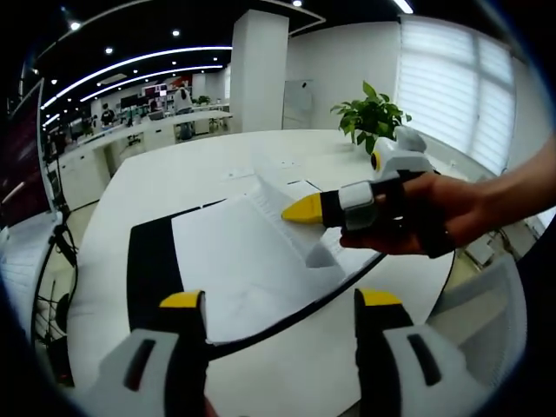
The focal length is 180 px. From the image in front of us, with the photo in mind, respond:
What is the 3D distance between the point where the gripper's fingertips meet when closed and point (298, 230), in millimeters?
103

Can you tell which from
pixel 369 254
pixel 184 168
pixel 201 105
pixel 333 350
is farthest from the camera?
pixel 201 105

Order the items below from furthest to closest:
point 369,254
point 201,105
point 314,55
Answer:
point 201,105 > point 314,55 > point 369,254

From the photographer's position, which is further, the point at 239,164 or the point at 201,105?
the point at 201,105

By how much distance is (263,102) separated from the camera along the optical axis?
2603 mm

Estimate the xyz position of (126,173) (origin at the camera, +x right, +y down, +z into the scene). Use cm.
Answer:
(-66.3, -15.2, 57.3)

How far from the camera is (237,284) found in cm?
24.6

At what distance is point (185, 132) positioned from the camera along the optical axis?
387.4 cm

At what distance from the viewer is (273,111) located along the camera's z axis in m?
2.810

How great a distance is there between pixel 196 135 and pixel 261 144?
4270 mm

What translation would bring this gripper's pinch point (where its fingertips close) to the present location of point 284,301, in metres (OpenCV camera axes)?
(0.003, 0.068, 0.110)

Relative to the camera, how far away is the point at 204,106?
424.9 cm

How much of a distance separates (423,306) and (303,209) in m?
0.274

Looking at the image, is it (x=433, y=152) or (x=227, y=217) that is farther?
(x=433, y=152)

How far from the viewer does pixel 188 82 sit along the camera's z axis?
17.466ft

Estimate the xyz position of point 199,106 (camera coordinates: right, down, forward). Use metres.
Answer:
(-2.270, -2.874, 4.219)

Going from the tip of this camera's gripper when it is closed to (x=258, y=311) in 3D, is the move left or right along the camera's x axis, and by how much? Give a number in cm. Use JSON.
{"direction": "left", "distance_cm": 3.2}

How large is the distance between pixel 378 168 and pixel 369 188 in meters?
0.063

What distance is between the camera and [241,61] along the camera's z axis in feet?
6.809

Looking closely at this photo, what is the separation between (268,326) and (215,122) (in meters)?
5.308

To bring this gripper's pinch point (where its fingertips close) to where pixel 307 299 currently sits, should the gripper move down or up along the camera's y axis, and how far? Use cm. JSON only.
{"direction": "down", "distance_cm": 6.6}

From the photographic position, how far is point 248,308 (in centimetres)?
21.5

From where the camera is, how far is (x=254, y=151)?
0.760 m

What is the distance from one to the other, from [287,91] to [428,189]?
385.1cm

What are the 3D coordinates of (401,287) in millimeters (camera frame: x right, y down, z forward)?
(210, 137, 243)

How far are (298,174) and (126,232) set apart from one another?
0.520 metres

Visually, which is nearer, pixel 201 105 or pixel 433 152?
pixel 433 152
